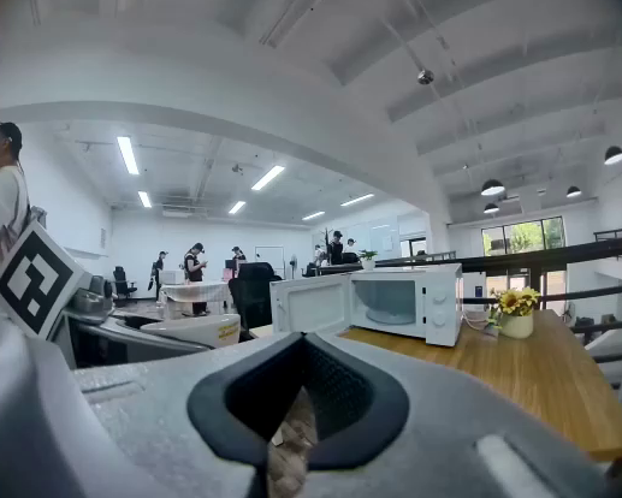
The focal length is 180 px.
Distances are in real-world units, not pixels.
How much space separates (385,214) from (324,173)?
225.7 centimetres

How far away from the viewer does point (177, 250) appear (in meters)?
4.891

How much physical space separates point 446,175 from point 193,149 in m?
6.067

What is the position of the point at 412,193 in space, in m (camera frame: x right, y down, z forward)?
(1.940, -1.071, 3.153)

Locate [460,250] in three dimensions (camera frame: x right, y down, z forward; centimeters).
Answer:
(468.9, 6.5, 479.8)

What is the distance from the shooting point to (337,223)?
589.3 cm

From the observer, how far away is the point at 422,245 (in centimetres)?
475.5

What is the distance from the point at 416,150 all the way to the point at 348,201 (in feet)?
7.714

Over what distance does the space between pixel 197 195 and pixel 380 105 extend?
5.127 metres

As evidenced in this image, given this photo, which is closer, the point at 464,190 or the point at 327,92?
the point at 327,92

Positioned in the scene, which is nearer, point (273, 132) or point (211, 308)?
point (273, 132)

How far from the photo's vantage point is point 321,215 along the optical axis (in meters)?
5.854

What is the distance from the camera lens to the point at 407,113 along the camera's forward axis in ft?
8.643

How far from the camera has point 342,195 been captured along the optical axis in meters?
5.383

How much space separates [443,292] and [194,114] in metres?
1.765

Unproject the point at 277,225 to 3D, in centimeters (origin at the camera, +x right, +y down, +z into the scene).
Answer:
(-111.0, -77.3, 589.1)

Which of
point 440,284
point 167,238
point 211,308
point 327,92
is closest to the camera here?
point 440,284

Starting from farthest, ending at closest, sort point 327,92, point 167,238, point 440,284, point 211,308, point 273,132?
point 167,238 → point 211,308 → point 327,92 → point 273,132 → point 440,284

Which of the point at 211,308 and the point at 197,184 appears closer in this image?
the point at 211,308

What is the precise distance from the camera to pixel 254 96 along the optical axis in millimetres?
1296

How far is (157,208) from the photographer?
4647 mm

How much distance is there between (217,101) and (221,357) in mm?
1723

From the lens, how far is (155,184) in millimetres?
3781
